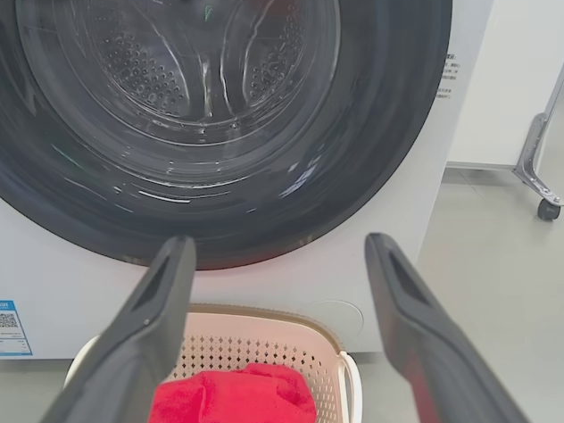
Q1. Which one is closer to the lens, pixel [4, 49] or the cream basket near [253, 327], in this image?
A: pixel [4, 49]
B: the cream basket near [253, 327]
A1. A

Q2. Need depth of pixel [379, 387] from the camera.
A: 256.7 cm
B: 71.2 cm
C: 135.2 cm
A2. B

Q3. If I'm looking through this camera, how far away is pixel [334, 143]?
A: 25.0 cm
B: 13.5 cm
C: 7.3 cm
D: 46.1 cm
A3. D

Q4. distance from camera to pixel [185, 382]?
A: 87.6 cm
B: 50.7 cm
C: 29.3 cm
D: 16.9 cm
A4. B

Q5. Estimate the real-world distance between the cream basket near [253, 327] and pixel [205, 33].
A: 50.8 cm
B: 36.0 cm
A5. B

